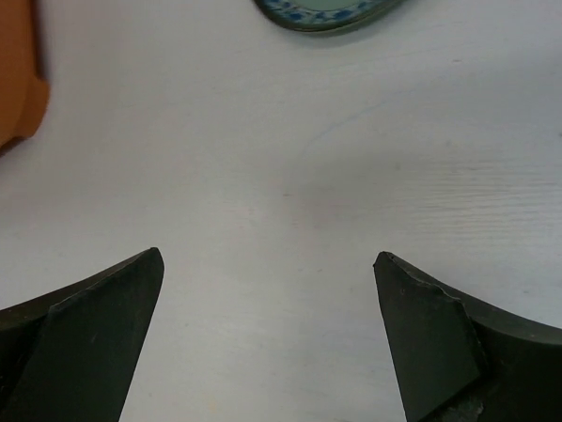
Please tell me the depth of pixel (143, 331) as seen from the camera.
Approximately 5.2 in.
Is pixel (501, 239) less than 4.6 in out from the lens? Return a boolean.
False
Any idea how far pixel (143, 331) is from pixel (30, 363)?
Approximately 2.3 in.
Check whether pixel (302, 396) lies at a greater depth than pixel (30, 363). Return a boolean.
True
